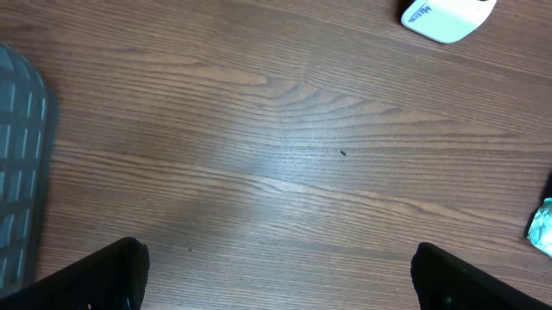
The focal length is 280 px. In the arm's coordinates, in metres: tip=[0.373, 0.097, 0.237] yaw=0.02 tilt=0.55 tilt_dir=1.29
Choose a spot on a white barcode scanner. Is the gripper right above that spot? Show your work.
White barcode scanner: at (443, 20)
Spot straight below the gripper: (239, 196)
Offset right in the image ≈ 0.246 m
Offset up in the image ≈ 0.222 m
Image right, in the arm's axes = (cos(yaw), sin(yaw)) = (cos(0.02), sin(0.02)) = (1.000, 0.020)
Image up, in the arm's axes = (-sin(yaw), cos(yaw)) = (-0.020, 1.000)
Move = offset right · image right + offset up · image up = 0.246 · (1.000, 0.020) + 0.222 · (-0.020, 1.000) = (0.242, 0.227) m
New position = tip + move = (0.373, 0.097) + (0.242, 0.227) = (0.615, 0.324) m
Distance to move = √(0.242² + 0.227²) = 0.332 m
Lined up (within 0.02 m)? 0.332 ≥ 0.02, so no
